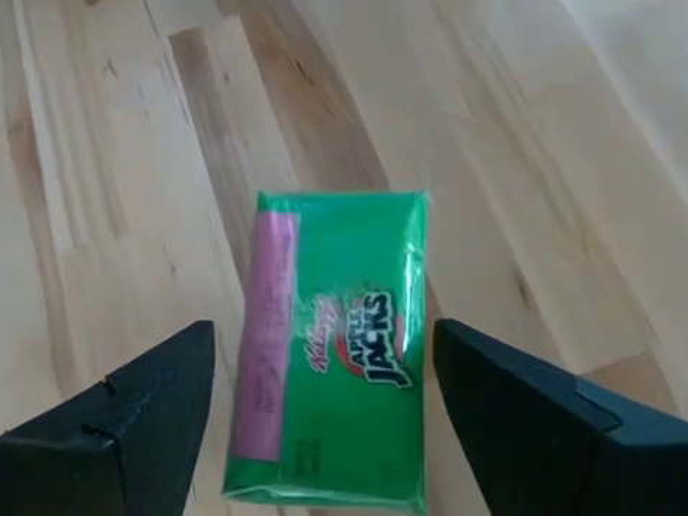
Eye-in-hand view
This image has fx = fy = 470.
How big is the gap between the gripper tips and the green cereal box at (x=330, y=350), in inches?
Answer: The green cereal box at (x=330, y=350) is 0.4in away.
